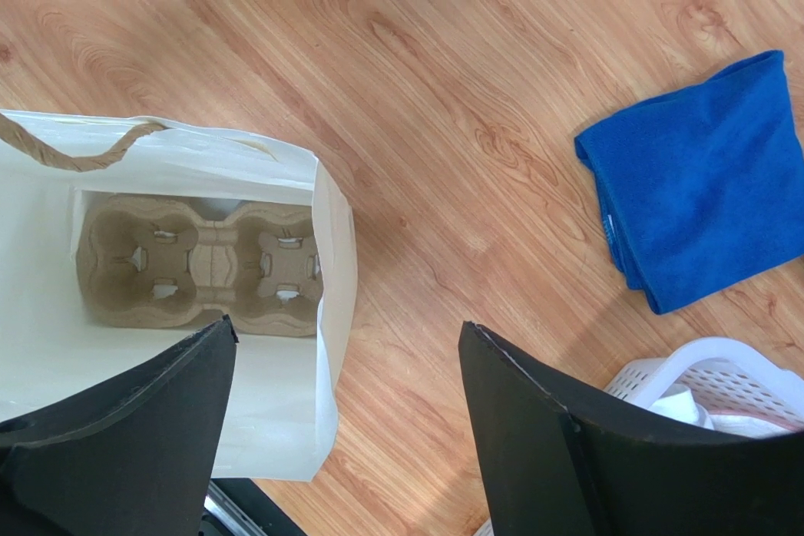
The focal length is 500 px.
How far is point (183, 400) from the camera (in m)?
0.11
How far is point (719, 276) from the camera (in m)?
0.40
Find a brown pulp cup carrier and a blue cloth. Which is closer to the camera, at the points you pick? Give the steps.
Brown pulp cup carrier: pixel (197, 259), depth: about 42.3 cm
Blue cloth: pixel (699, 178), depth: about 38.3 cm
Compare the depths: 38.3 < 42.3
Closer: blue cloth
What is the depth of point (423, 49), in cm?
41.2
